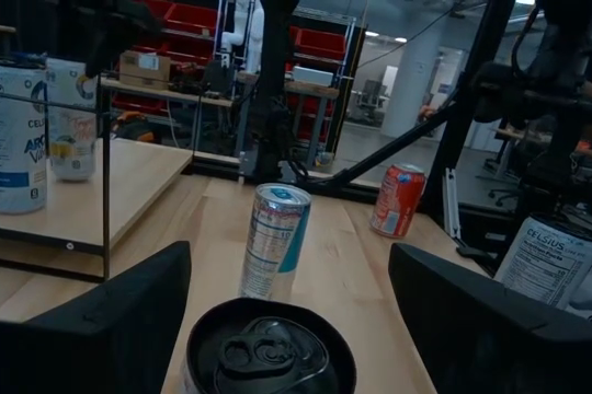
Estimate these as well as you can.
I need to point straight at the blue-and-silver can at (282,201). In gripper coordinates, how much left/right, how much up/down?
Shift 3 millimetres right and 51 millimetres down.
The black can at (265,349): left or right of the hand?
That's left.
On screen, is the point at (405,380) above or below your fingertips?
The point at (405,380) appears below the fingertips in the image.
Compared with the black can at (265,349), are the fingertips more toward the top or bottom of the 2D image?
The fingertips are nearer the top of the 2D image than the black can at (265,349).
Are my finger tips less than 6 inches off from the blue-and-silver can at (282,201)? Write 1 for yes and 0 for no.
0
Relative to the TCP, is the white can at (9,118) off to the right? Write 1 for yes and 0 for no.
0
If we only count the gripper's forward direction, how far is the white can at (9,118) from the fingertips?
Roughly 247 millimetres.
